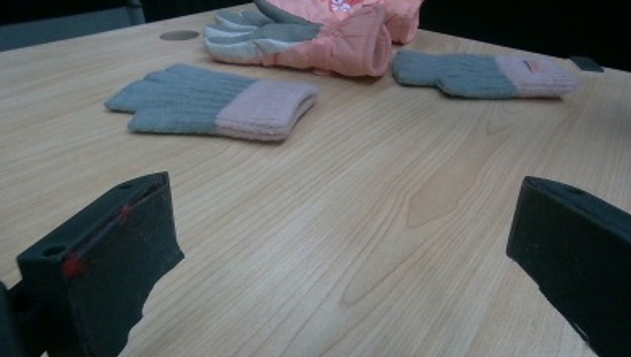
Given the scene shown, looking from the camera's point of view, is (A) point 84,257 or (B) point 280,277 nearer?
(A) point 84,257

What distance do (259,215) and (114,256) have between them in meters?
0.120

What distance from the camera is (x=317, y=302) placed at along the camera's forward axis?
0.480 ft

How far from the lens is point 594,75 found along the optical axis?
1.239ft

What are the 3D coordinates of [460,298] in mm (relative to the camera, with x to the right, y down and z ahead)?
(62, 51, 150)

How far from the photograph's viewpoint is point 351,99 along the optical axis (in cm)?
30.6

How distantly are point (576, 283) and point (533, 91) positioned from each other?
295 millimetres

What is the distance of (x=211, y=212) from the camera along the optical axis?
187 millimetres

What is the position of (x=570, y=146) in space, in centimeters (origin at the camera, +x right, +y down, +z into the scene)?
(18.3, -2.3, 25.4)

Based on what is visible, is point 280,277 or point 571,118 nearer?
point 280,277

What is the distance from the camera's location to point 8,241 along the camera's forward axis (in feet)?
0.545

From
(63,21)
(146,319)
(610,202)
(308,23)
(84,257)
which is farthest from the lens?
(63,21)

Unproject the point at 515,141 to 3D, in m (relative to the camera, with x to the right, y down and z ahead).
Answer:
(0.145, -0.027, 0.257)

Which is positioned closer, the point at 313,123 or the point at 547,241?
the point at 547,241

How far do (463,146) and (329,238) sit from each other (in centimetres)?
13.3

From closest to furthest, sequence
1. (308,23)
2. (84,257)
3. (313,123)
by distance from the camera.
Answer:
(84,257) → (313,123) → (308,23)

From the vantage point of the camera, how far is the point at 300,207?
0.192 m

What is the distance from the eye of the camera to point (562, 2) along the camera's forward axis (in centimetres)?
45.9

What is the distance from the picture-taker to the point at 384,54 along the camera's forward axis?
1.094ft

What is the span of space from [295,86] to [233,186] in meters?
0.120

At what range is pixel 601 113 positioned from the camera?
11.79 inches

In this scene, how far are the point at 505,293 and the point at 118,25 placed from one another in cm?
178.0

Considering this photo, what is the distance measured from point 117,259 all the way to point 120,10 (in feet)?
5.839
